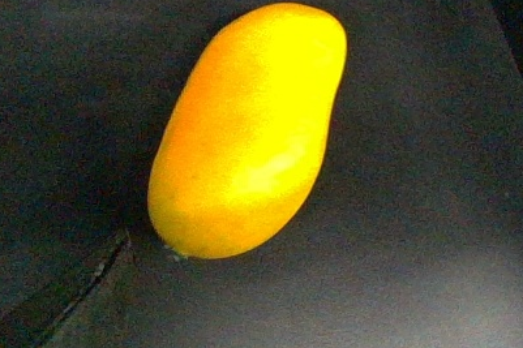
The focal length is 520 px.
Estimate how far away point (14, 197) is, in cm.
20.6
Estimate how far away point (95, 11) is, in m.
0.24
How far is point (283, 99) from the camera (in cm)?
18.9
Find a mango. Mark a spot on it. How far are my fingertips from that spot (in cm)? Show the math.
Where the fingertips would meet: pixel (336, 242), depth: about 10.0 cm
Mango: pixel (240, 151), depth: about 17.4 cm
Ahead = object depth - fingertip depth = 17.4 - 10.0 = 7.4 cm
Right of the fingertips: about -2.6 cm
Down from the fingertips: about -1.4 cm
Distance = sqrt(ahead^2 + right^2 + down^2) = sqrt(7.4^2 + (-2.6)^2 + (-1.4)^2) = 8.0 cm
